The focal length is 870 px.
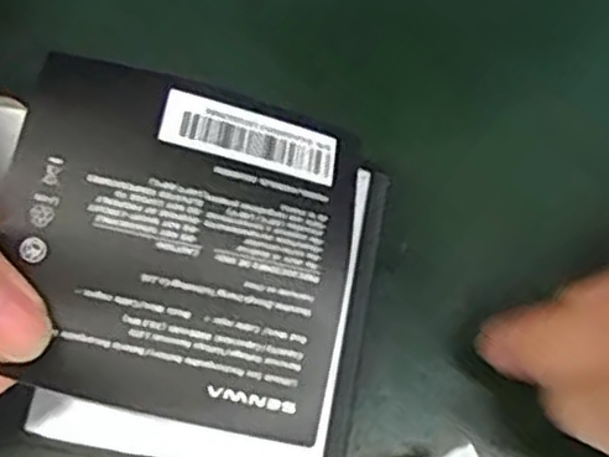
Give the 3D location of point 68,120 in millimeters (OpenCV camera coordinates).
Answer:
(-54, -25, 198)

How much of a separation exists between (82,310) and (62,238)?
16 millimetres

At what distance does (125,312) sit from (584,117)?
0.162m

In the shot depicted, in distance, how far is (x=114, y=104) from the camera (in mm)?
203

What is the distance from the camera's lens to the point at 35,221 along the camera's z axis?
193mm

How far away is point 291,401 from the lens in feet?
0.640

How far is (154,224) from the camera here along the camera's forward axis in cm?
19.6

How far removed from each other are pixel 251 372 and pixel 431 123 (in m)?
0.129

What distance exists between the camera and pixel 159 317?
0.196m

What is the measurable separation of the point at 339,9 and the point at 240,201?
12.0cm

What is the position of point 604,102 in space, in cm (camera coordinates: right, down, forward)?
(9.5, -4.0, 27.6)

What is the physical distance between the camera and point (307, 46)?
0.988 ft

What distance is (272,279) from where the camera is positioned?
19.9 centimetres

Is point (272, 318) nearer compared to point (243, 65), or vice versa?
point (272, 318)

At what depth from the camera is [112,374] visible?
0.193 meters

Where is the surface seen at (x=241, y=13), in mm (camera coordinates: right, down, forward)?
(-21, -74, 295)

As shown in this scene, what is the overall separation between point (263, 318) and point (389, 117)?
12.1 centimetres

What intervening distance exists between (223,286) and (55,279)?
37mm

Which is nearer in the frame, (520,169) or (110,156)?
(110,156)

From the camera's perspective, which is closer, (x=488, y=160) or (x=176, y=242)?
(x=176, y=242)

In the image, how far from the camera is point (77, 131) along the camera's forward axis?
0.198 meters
